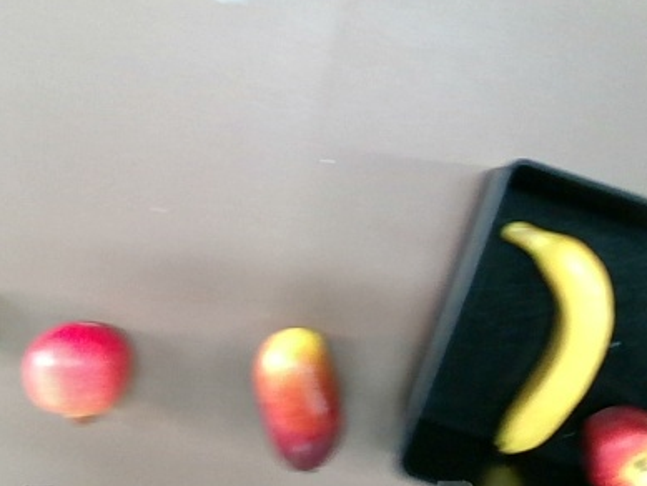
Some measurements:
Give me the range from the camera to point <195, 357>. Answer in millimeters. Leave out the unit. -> 559
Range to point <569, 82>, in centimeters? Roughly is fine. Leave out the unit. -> 52
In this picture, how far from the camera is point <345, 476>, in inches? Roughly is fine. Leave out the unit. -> 23
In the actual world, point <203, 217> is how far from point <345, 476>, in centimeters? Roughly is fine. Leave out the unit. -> 26
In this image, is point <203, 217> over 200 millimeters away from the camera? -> yes
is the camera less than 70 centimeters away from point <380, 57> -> yes
